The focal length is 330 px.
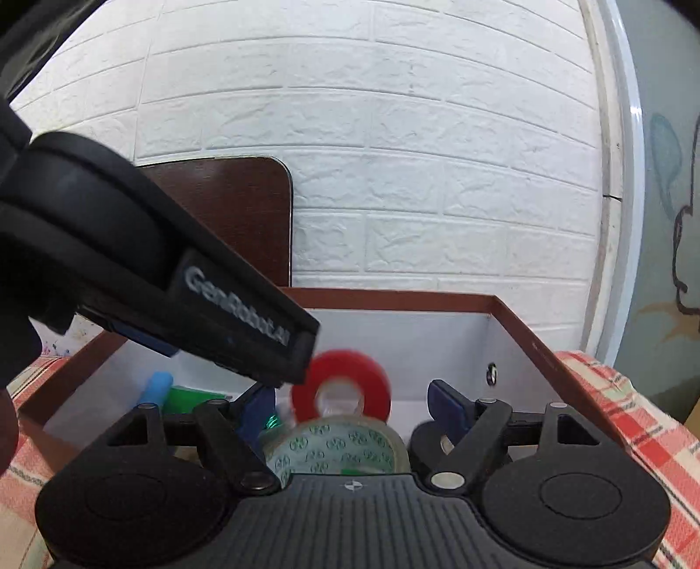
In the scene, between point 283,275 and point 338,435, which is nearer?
point 338,435

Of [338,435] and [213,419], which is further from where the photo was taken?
[338,435]

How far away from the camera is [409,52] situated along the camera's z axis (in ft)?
1.018

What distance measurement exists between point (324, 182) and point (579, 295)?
43.1 centimetres

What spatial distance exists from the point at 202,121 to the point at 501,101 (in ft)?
1.256

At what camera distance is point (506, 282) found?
0.418 meters

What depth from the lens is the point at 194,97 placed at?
29.5 centimetres

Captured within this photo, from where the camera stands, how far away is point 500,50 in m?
0.316

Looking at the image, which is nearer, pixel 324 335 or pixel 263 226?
pixel 324 335

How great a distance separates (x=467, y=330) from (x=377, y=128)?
0.251m

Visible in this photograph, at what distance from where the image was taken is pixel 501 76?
329 millimetres

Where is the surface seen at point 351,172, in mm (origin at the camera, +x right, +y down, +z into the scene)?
(-5, -155, 351)

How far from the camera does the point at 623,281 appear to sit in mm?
406

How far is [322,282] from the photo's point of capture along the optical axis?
38.5 centimetres

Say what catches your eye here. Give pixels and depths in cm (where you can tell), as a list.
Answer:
- clear printed tape roll [337, 451]
- box [516, 324]: 20.9 cm

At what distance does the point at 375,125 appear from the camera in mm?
337

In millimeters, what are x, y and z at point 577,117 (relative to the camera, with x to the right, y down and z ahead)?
(348, -297, 356)

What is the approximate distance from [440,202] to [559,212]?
198mm
